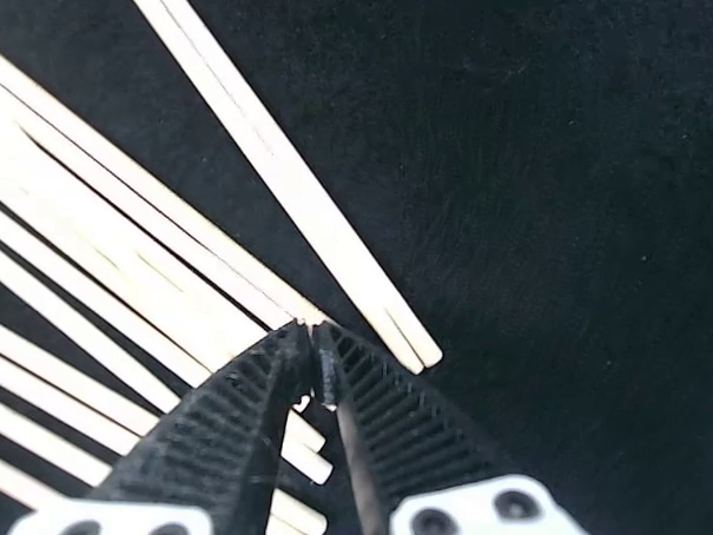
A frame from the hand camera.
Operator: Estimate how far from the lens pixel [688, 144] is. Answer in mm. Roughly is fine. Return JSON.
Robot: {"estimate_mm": 156}
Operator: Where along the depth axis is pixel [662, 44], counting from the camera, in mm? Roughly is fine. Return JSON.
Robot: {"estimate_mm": 157}
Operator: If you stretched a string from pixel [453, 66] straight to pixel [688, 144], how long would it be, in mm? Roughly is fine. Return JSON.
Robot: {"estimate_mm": 72}
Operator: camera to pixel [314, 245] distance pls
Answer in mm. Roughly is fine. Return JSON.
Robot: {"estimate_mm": 148}
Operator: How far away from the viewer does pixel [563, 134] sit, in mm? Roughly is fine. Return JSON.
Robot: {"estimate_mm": 154}
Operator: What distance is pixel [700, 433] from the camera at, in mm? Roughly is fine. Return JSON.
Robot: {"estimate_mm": 155}
